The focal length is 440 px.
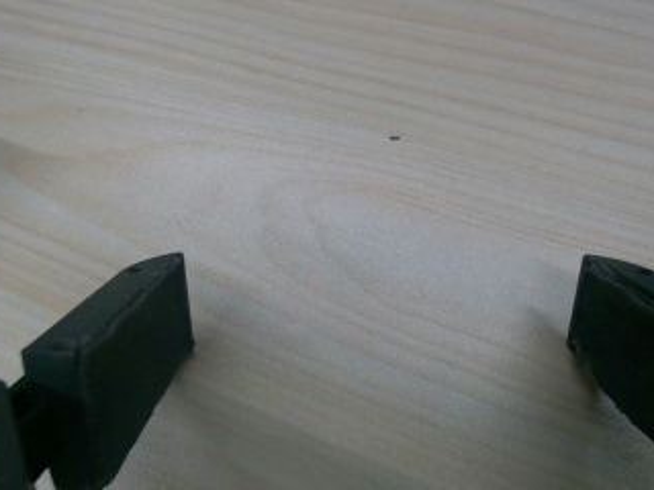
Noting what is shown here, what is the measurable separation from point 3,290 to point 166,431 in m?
0.056

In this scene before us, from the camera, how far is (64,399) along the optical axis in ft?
0.189

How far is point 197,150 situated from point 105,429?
0.282ft

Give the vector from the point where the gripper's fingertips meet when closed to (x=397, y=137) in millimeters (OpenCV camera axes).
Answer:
(9, -40, 17)

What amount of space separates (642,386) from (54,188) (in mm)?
143

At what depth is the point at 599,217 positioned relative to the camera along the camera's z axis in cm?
11.5

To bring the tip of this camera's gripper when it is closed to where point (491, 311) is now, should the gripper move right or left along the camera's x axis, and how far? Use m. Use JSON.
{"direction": "right", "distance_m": 0.027}

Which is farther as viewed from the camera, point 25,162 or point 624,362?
point 25,162

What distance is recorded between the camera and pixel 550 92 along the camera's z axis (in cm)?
13.6

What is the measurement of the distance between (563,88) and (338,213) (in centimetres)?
8.5

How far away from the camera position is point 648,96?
135 mm

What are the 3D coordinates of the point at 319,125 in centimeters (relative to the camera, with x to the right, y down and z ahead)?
(-0.2, -3.6, 13.2)

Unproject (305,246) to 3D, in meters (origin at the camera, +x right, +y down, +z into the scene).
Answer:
(-0.005, 0.000, 0.113)

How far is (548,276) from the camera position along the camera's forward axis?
10.7 cm

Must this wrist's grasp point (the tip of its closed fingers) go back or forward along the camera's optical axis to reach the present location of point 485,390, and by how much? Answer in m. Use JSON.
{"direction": "back", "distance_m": 0.017}

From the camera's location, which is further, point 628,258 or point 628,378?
point 628,258

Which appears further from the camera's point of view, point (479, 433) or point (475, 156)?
point (475, 156)

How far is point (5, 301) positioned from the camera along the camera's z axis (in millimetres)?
108

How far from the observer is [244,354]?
0.328 feet

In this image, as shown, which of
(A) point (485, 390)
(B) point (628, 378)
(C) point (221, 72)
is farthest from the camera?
(C) point (221, 72)

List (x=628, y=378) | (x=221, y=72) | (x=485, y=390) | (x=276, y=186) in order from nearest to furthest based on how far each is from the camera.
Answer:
1. (x=628, y=378)
2. (x=485, y=390)
3. (x=276, y=186)
4. (x=221, y=72)

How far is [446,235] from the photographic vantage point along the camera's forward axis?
0.371ft

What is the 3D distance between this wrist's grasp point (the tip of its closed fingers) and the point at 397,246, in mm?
10

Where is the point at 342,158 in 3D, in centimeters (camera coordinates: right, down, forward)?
(0.4, -2.5, 12.6)

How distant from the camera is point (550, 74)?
0.140m

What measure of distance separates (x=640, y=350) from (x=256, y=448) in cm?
7.3

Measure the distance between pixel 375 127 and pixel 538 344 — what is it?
0.074 metres
